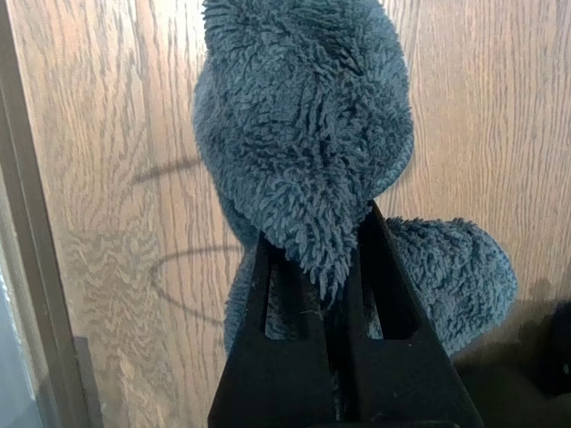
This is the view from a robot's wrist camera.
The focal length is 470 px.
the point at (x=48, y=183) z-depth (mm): 489
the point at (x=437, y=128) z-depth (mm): 472
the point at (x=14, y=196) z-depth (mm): 441
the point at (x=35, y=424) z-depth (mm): 515
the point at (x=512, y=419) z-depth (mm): 406
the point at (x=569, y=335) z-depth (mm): 501
